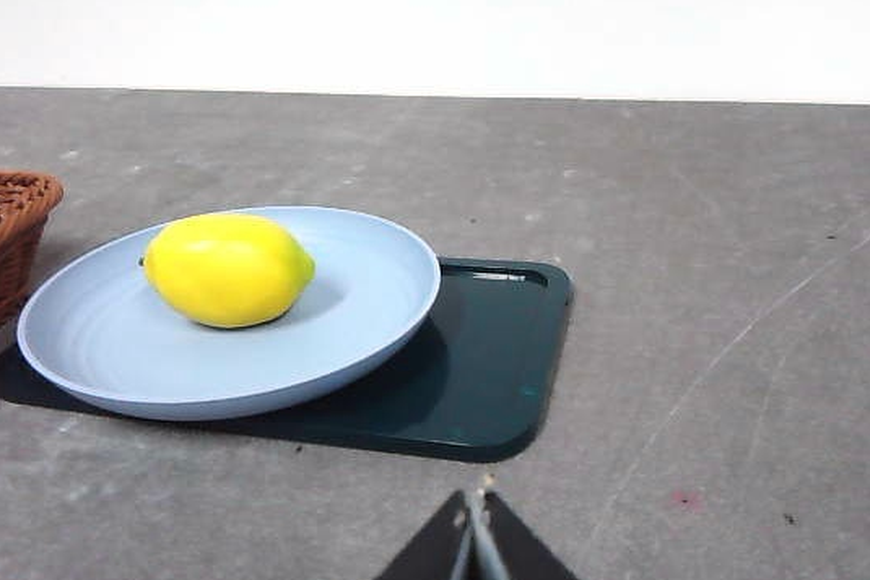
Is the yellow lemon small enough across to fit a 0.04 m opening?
no
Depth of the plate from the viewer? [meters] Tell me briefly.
About 0.37 m.
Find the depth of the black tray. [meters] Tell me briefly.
Estimated at 0.33 m.
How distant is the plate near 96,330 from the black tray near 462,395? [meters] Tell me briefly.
About 0.19 m.
